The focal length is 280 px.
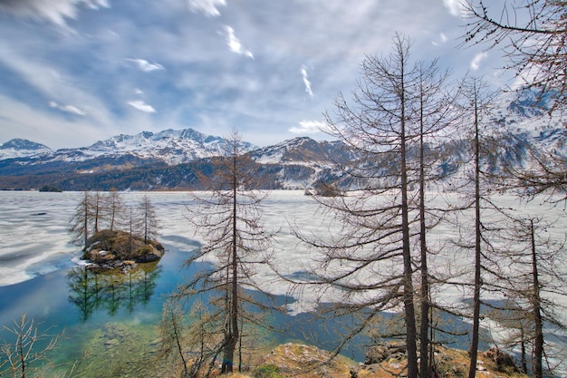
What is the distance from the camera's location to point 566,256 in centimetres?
2730

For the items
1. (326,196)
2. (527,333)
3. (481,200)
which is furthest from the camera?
(527,333)

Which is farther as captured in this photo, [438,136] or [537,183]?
[438,136]

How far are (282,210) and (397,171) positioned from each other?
68.4m

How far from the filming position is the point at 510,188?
4.93 meters

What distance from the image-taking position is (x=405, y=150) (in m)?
8.03

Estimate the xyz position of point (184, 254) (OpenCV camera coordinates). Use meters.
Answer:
(-13.68, 8.99, 38.22)

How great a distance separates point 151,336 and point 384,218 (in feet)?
62.5

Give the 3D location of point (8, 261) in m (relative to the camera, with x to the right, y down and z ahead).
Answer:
(-33.54, 8.84, 33.81)

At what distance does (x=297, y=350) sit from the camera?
1788 cm

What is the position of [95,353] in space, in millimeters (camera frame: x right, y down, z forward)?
(-11965, 10437, 17641)

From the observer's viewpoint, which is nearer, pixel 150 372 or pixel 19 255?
pixel 150 372

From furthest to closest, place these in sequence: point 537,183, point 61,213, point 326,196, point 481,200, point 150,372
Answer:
point 61,213 → point 150,372 → point 481,200 → point 326,196 → point 537,183

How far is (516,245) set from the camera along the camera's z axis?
3156 centimetres

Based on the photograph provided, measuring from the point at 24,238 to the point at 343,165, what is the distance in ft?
187

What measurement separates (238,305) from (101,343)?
12.1 meters

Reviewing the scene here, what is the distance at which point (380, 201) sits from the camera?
976 centimetres

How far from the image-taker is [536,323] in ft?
38.0

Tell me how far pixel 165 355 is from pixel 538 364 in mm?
18958

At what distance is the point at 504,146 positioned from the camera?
8.88m

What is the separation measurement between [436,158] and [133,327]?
23252 mm

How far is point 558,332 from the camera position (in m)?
17.6

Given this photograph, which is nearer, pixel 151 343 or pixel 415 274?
pixel 415 274
